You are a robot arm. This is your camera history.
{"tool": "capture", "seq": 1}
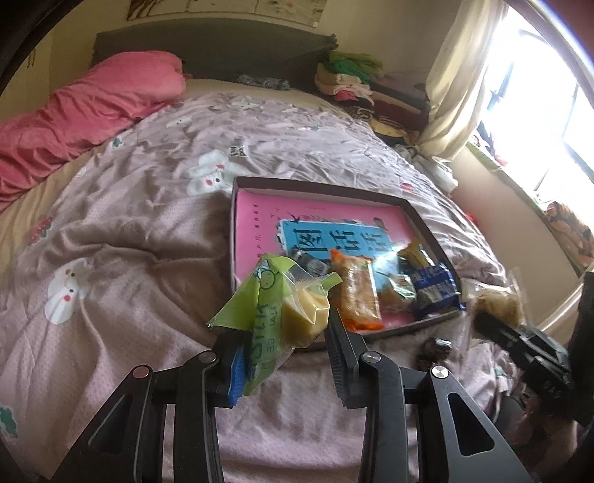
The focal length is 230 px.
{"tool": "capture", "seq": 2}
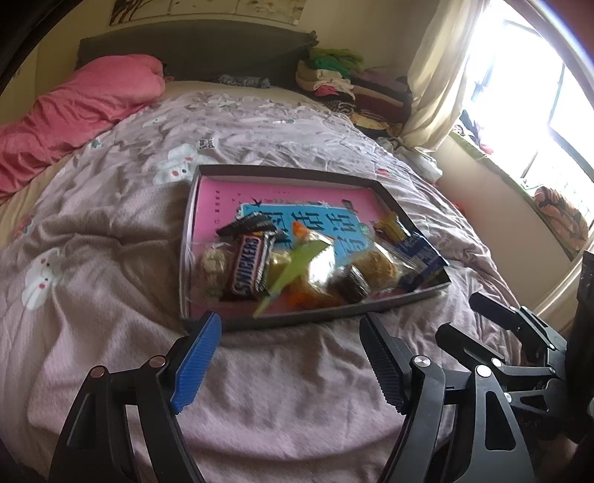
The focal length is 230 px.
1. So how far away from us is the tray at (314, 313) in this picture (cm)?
About 17.5cm.
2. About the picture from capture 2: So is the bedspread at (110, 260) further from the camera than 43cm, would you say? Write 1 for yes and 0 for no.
0
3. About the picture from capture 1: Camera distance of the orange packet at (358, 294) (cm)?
About 21.0cm.
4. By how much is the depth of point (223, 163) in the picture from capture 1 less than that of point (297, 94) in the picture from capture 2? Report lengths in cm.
99.5cm.
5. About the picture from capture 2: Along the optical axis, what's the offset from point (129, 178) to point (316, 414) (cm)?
About -11.3cm.
